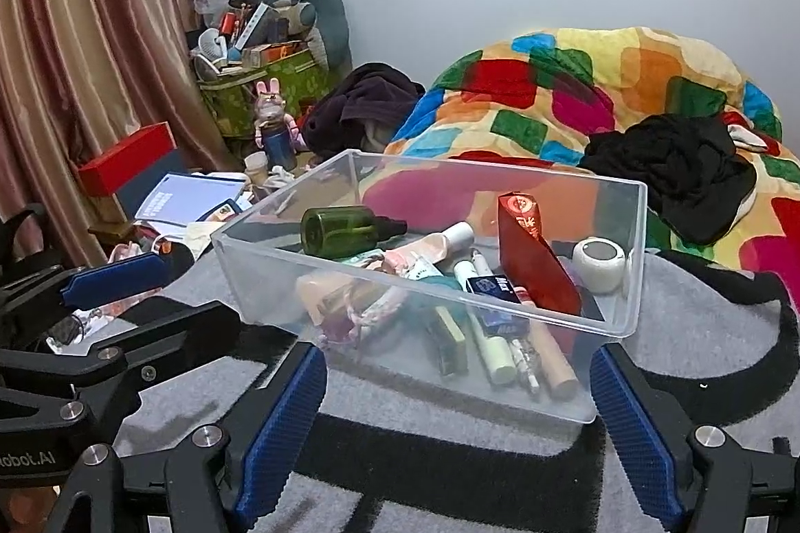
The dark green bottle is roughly 38mm across.
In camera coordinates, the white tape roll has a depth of 303mm.
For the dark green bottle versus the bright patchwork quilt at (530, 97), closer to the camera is the dark green bottle.
